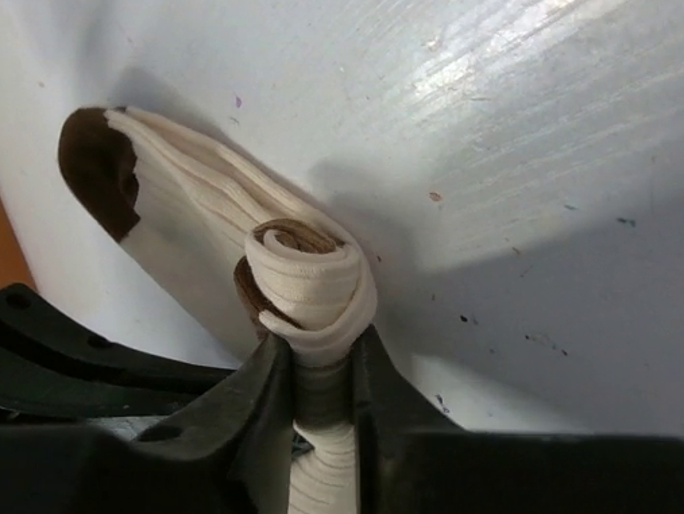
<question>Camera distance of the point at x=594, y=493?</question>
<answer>~0.031 meters</answer>
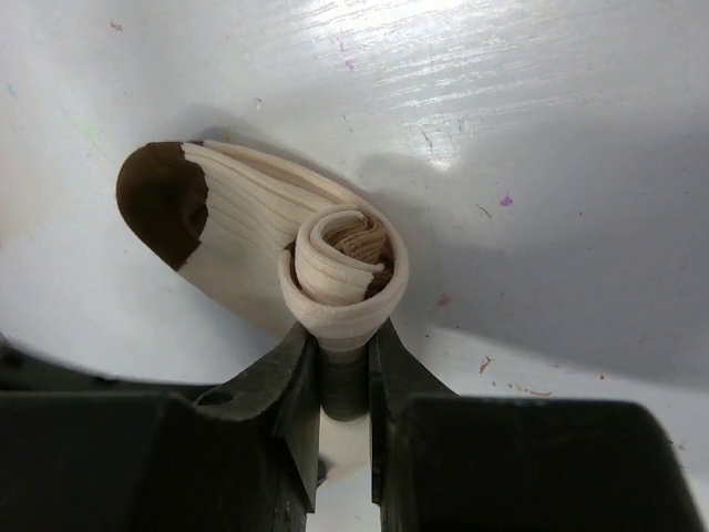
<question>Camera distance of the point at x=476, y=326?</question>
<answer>~0.140 meters</answer>
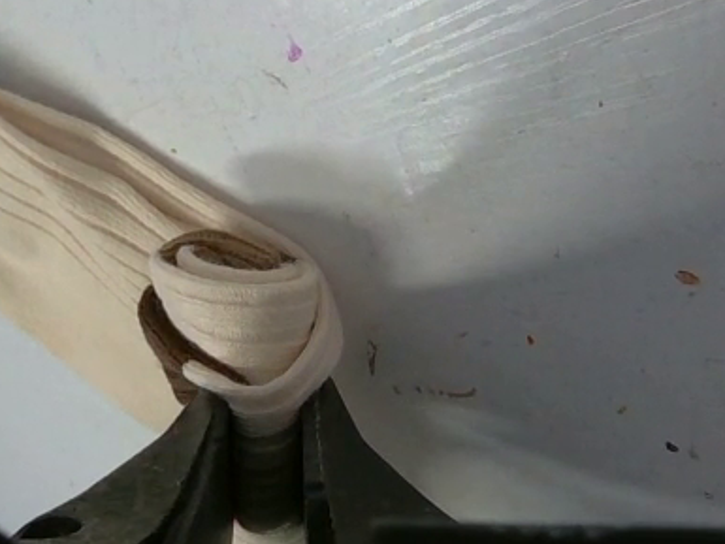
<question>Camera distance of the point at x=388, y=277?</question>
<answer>~0.134 meters</answer>
